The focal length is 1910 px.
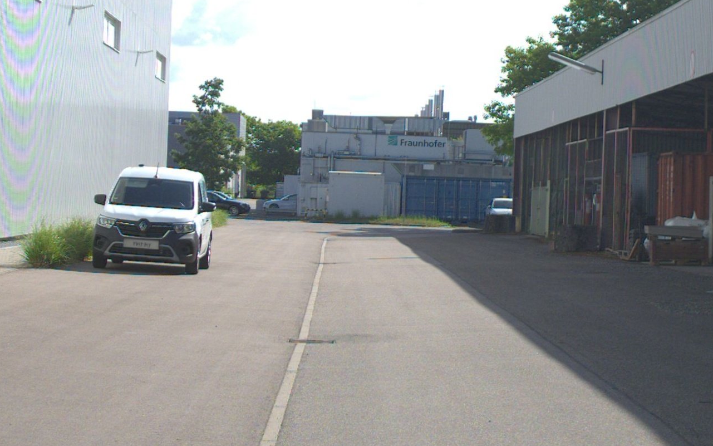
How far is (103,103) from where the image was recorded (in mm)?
53402

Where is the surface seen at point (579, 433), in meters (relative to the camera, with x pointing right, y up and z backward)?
(1.43, -1.35, -12.35)

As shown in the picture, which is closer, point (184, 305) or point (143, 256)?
point (184, 305)

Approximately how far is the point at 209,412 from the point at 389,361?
16.4 feet

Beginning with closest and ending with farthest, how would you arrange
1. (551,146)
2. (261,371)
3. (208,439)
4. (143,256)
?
1. (208,439)
2. (261,371)
3. (143,256)
4. (551,146)

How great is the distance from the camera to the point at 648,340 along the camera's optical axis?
1991 cm

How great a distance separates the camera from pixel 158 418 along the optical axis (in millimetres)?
12395

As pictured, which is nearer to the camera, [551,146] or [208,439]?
[208,439]

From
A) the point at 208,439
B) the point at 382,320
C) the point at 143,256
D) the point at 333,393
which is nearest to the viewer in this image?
the point at 208,439

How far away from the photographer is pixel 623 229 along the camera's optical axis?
51.9 m

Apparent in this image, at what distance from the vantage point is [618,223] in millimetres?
51827

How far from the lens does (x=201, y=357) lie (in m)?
17.3

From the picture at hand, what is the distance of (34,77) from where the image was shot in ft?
137

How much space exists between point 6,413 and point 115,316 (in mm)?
9536

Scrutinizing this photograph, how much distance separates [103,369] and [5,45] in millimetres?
23947

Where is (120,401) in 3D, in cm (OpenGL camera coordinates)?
(-166, -125, -1338)

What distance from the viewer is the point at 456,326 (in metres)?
22.1

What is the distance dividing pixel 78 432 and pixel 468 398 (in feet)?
12.1

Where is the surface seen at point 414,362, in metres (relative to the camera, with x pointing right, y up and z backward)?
(0.54, -1.27, -17.48)

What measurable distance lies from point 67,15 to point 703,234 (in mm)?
16053

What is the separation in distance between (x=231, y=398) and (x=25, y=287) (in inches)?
493

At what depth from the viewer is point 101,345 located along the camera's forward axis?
17744 mm
